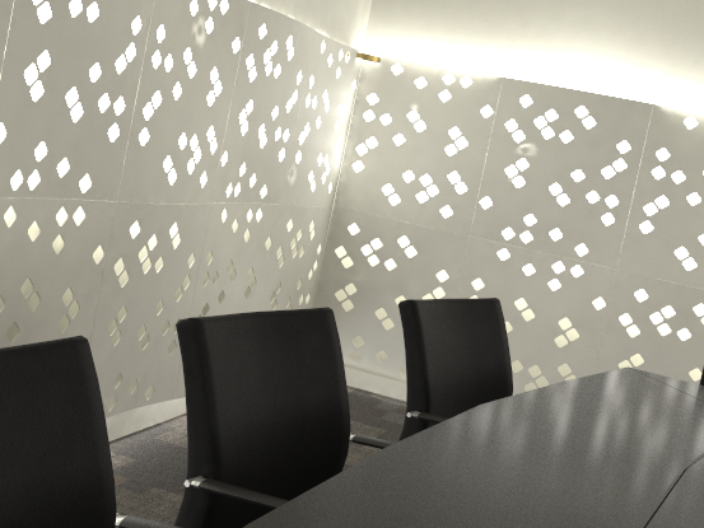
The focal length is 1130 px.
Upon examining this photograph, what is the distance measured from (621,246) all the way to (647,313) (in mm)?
276

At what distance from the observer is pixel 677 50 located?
4.41 metres

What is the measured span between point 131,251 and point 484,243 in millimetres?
1802

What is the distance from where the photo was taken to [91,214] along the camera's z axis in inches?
116

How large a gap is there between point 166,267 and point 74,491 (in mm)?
2128

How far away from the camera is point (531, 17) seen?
15.0 ft

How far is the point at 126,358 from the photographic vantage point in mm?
3328

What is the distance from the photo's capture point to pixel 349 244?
4.72 m

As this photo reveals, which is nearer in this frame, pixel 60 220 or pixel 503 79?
pixel 60 220

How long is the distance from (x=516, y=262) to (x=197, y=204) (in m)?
1.55

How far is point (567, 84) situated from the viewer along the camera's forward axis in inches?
179

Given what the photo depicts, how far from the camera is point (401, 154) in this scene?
463cm

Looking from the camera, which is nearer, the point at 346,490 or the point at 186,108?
the point at 346,490

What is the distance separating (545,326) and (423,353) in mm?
2307

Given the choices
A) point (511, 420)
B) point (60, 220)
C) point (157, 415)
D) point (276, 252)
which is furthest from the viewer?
point (276, 252)

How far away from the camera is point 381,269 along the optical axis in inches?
184

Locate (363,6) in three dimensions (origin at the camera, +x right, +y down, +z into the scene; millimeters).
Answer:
(48, -1081, 4709)

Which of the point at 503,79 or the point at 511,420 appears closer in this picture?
the point at 511,420

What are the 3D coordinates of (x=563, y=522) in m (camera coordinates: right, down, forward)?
(0.25, 0.31, 1.35)

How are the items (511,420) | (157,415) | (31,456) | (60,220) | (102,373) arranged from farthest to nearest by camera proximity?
(157,415) → (102,373) → (60,220) → (511,420) → (31,456)

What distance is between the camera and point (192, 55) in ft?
10.7

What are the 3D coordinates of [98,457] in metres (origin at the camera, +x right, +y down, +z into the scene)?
(-0.30, 0.23, 1.33)

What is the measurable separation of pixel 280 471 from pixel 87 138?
4.42ft
